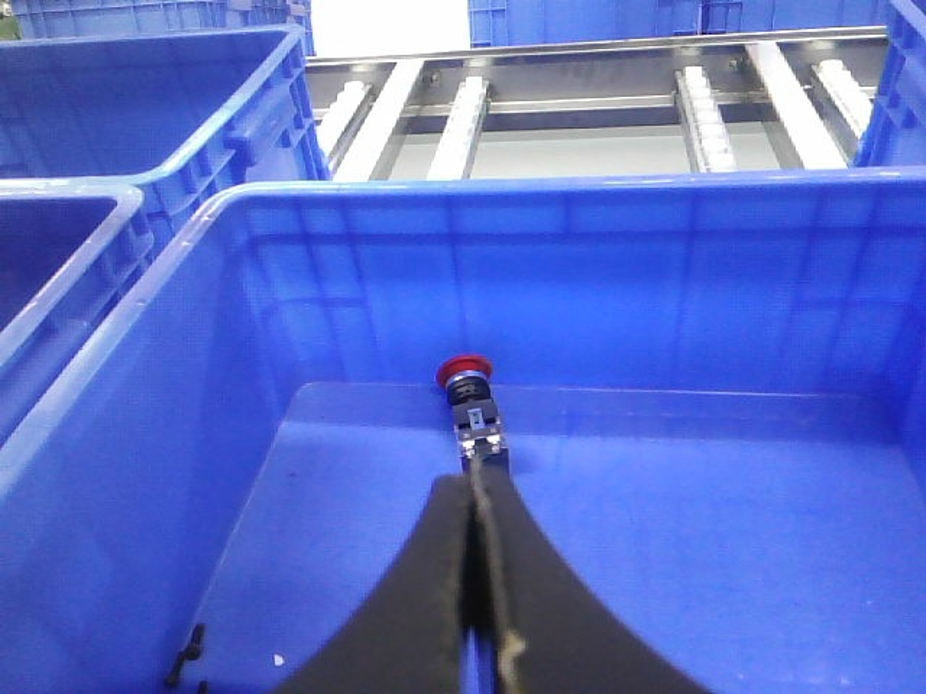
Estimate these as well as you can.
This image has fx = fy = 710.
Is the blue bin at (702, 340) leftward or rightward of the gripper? Right.
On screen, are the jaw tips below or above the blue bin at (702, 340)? Below.
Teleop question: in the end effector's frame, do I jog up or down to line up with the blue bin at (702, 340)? Down.
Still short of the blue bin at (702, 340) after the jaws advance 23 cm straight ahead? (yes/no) Yes.
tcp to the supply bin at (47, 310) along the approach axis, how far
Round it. Approximately 0.24 m.
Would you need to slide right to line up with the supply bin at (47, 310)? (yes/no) No.
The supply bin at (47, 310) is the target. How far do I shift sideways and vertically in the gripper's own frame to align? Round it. Left 0.21 m, down 0.05 m.
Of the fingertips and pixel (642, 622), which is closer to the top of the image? The fingertips.
